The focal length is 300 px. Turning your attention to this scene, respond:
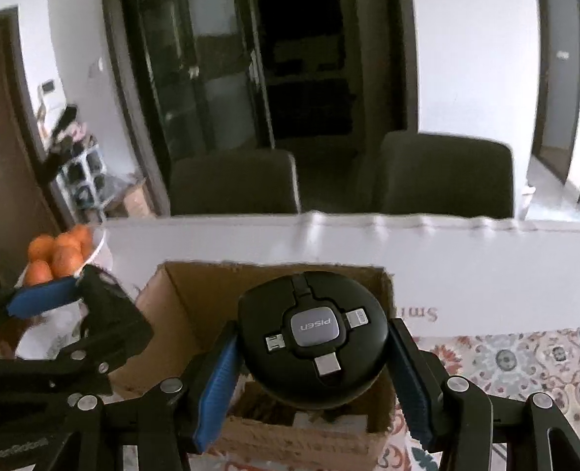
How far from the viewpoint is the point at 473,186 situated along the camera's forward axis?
65.1 centimetres

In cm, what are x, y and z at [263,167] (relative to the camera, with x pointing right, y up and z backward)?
(-6.1, 15.5, -68.0)

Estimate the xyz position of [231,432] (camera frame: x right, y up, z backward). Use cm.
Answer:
(-4.5, -13.9, -18.0)

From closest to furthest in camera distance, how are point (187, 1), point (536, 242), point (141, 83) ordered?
point (536, 242), point (187, 1), point (141, 83)

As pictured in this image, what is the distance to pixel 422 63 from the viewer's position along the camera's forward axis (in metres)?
1.03

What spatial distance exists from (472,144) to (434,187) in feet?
0.51

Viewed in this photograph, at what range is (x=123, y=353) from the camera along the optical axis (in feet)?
0.37

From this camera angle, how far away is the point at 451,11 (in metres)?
0.86

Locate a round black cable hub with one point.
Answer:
[313, 342]

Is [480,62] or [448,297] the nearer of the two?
[448,297]

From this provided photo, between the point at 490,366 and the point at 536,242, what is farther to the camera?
the point at 536,242

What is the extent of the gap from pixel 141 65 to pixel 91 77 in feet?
1.16

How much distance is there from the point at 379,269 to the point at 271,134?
4.604 feet

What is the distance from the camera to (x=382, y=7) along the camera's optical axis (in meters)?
1.09

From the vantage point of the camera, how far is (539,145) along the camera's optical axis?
2523 mm

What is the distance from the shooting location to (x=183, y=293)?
327 millimetres

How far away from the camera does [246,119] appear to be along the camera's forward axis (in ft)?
4.92

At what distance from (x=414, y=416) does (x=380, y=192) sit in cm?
73.4
